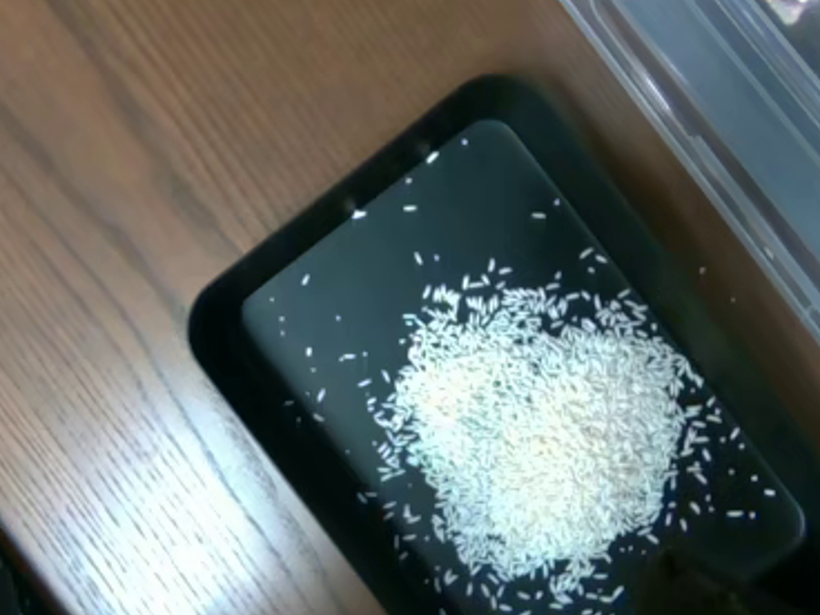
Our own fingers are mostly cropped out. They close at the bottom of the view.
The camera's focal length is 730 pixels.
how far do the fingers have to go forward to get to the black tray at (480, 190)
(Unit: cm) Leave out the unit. 26.7
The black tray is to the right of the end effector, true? Yes.
